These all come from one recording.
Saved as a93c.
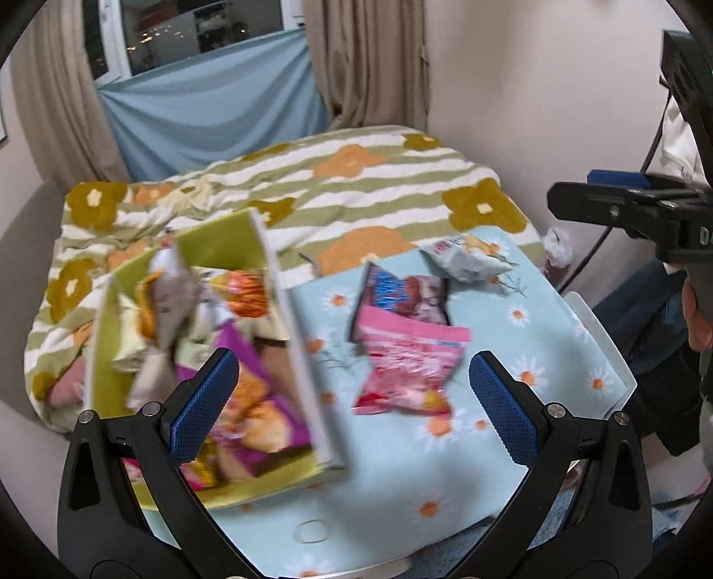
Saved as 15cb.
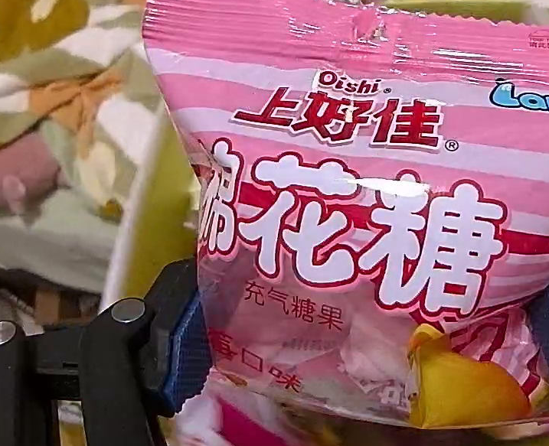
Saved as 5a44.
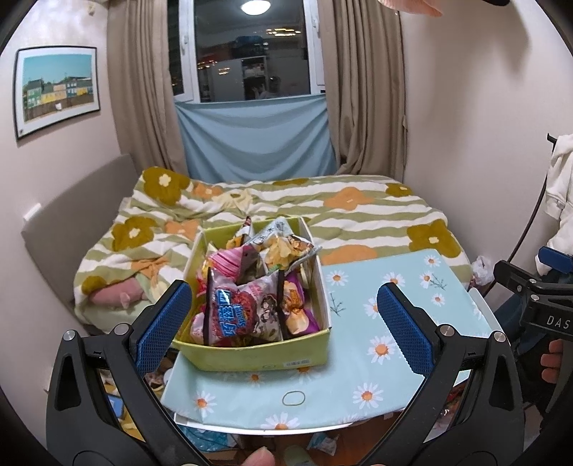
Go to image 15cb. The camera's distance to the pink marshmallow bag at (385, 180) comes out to 74 millimetres.
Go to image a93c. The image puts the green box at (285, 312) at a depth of 222 millimetres.
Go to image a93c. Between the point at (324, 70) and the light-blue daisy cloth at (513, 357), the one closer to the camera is the light-blue daisy cloth at (513, 357).
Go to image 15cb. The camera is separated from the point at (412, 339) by 79 millimetres.
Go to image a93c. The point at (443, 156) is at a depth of 989 millimetres.
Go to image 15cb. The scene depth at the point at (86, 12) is 775 millimetres.
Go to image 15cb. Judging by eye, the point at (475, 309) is 74 millimetres from the camera.
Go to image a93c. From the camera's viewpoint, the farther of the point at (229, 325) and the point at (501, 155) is the point at (501, 155).
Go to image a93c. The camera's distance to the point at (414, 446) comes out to 248 millimetres.
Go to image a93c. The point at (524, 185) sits 914 millimetres from the camera.
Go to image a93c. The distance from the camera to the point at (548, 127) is 682 millimetres.
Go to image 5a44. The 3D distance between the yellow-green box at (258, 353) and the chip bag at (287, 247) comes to 181 millimetres.
